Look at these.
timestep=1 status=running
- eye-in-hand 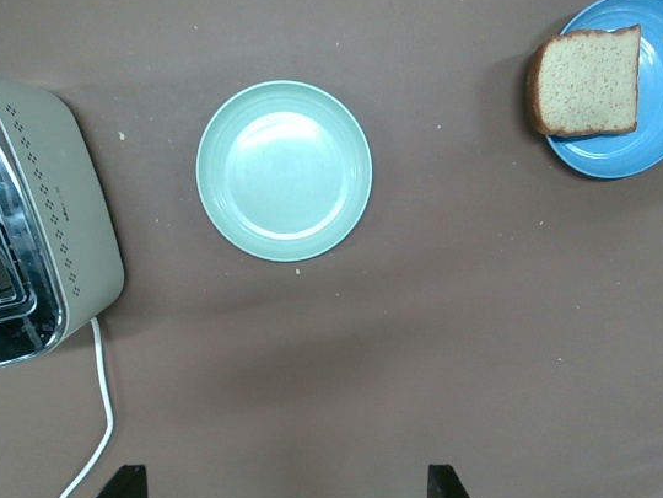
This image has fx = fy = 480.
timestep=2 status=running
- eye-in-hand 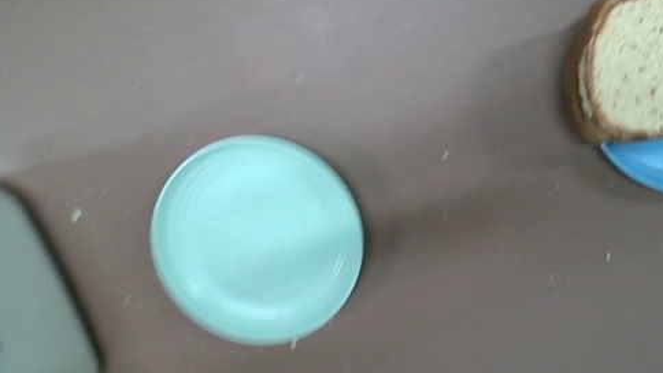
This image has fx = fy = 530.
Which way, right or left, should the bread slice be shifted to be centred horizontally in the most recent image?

left

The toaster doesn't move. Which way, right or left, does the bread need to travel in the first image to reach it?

left

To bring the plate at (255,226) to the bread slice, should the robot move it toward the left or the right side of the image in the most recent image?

right

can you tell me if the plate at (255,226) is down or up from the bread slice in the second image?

down

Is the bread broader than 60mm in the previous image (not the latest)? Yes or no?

yes

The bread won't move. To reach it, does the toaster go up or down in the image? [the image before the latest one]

up

